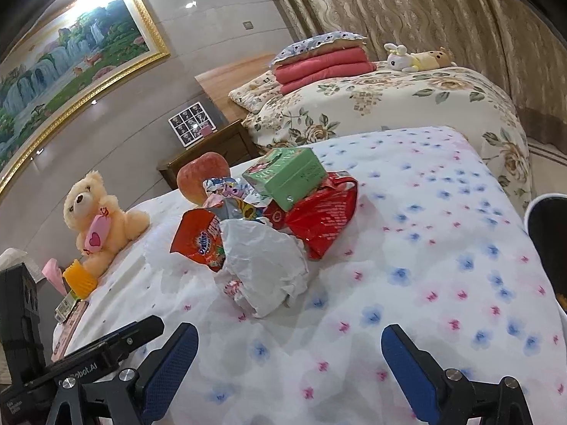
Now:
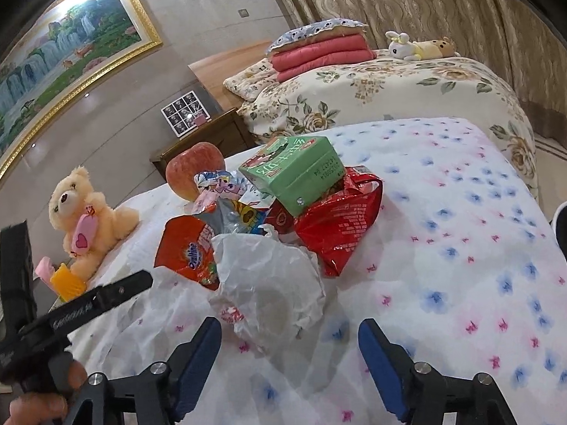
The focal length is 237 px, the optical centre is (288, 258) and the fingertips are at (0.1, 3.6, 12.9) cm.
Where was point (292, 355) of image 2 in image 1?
[281, 319]
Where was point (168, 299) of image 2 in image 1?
[178, 286]
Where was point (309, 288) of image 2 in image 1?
[293, 263]
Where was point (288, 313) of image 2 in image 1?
[276, 280]
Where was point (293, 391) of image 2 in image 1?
[280, 348]
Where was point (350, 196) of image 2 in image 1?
[330, 195]
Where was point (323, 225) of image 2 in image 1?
[308, 218]
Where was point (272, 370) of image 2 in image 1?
[264, 331]
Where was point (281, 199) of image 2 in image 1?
[276, 198]
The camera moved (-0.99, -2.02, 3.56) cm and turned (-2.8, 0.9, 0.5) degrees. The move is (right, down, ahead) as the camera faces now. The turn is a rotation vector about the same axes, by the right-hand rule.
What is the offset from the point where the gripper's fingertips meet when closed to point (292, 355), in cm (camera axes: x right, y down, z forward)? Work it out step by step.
Match in image 1: (281, 319)
Lens distortion: too large to triangulate
Depth ≈ 12.8 cm
Right of the camera ≈ 0.2 cm
Down from the camera ≈ 5.5 cm
Offset = (right, down, depth) - fingertips = (0.2, 5.5, 12.8) - (0.1, 3.6, 12.9) = (0.1, 1.9, -0.1) cm
Is that point where the fingertips would close? maybe
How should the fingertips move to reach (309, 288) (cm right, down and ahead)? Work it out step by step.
Match in image 1: (293, 263)
Lens distortion: small
Corrected for the turn = (293, 263) rotated by (2.8, -0.9, -0.5) degrees = (289, 251)
Disparity in y = 251 - 288 = -37 px
Pixels from centre = 251 - 258 = -7 px
Depth = (focal length × move down - pixels from centre × move ahead) / disparity = (237 × (-2.02) - (-7) × 3.56) / (-37) = (-478.74 - (-24.92)) / (-37) = -453.82 / (-37) = 12.3 cm
Right of the camera = (x - centre x) × depth / focal length = (309 - 288) × 12.3 / 237 = 1.1 cm
Down from the camera = (y - centre y) × depth / focal length = (288 - 258) × 12.3 / 237 = 1.6 cm
Offset = (right, down, depth) - fingertips = (1.1, 1.6, 12.3) - (0.1, 3.6, 12.9) = (1.0, -2.0, -0.6) cm
Is that point where the fingertips would close? no
